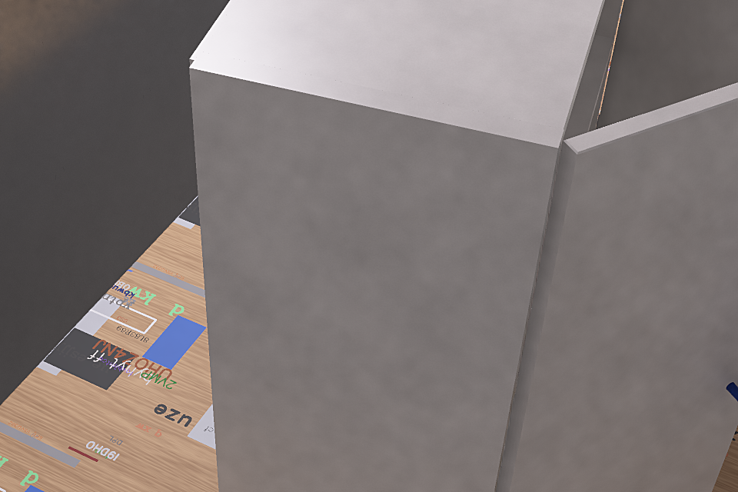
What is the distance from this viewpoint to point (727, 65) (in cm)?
110.1

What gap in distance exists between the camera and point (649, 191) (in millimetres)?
782

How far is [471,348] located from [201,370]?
1.468 feet

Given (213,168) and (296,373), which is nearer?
(213,168)

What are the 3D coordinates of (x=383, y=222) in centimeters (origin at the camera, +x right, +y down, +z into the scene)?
(0.9, -1.5, 80.2)

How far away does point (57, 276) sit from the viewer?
5.242 feet

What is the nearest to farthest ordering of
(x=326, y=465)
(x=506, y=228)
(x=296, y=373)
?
(x=506, y=228)
(x=296, y=373)
(x=326, y=465)

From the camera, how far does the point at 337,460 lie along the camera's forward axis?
3.238ft

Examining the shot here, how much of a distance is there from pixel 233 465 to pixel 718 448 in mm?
410

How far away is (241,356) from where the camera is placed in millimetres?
935

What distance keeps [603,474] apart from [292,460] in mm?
245

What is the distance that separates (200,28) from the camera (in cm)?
170.6

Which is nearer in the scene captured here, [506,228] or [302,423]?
[506,228]

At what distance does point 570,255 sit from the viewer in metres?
0.785

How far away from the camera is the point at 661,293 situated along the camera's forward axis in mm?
869

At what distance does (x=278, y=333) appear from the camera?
90.5 cm

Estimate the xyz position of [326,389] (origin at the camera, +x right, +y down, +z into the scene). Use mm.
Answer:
(-31, 105, 932)

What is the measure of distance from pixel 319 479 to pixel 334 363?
14.4 cm

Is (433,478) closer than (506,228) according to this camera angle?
No

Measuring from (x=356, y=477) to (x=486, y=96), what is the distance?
368mm

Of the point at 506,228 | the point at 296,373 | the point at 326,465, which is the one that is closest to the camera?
the point at 506,228

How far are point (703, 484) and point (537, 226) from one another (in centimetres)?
45.9

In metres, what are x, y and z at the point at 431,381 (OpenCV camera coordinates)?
(0.044, 0.095, 0.892)
